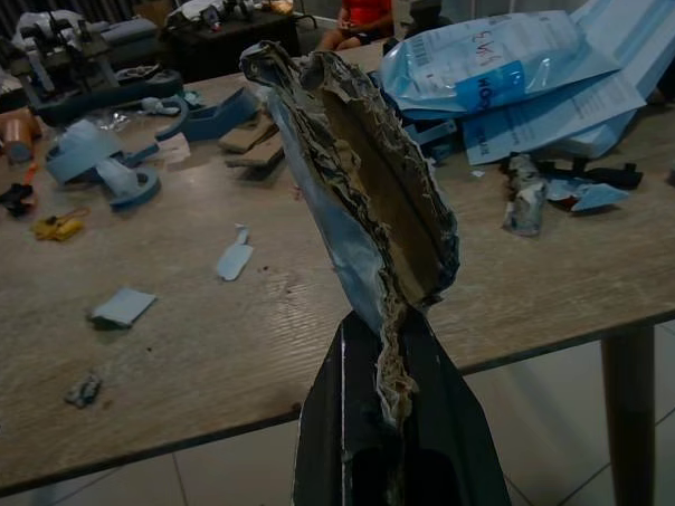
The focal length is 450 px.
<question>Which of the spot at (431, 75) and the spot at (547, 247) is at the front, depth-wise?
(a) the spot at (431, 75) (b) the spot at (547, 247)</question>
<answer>b</answer>
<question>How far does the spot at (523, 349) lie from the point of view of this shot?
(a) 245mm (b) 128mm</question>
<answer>a</answer>
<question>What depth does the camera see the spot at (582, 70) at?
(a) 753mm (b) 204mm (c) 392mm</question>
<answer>c</answer>
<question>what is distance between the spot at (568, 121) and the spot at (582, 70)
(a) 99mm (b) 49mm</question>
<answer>b</answer>
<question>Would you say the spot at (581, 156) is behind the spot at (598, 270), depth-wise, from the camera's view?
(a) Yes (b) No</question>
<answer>a</answer>
